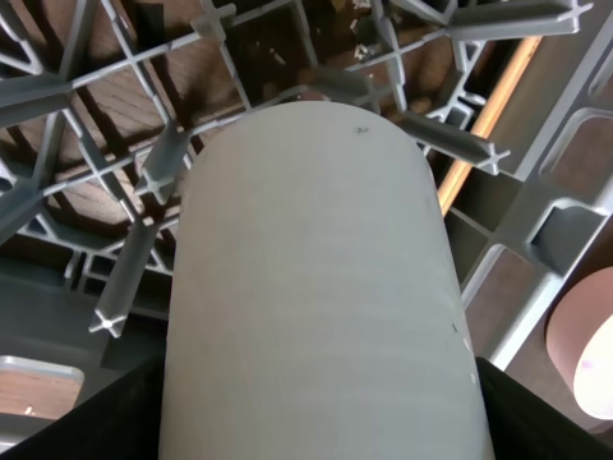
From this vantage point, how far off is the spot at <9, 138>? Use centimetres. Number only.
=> 20.0
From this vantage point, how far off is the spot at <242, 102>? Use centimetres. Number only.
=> 21.3
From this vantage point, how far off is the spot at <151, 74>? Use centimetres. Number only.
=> 20.1
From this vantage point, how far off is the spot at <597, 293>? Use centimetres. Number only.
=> 27.9
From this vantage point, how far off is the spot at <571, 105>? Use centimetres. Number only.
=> 18.4
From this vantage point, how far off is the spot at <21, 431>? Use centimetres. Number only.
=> 15.2
